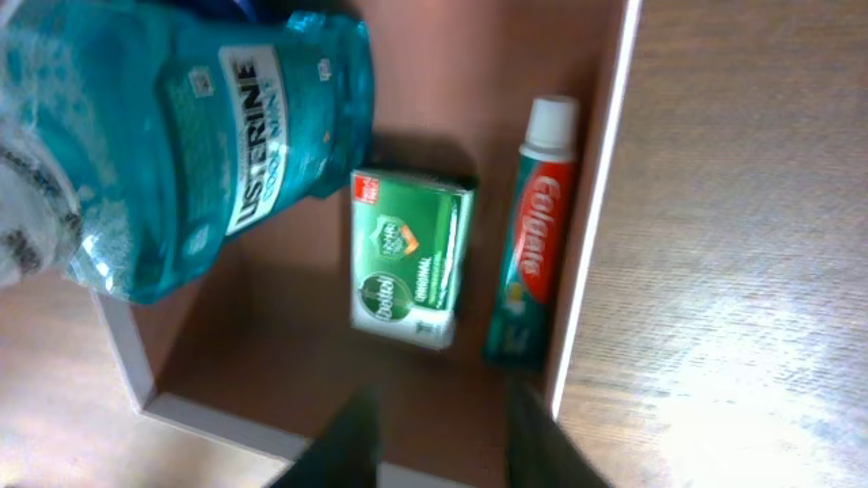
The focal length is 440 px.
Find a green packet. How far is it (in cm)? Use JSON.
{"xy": [411, 205], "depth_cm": 19.8}
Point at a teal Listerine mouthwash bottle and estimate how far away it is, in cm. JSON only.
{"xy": [185, 121], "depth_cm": 10.5}
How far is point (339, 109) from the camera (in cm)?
17.5
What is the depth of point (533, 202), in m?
0.187
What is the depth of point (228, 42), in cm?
12.3
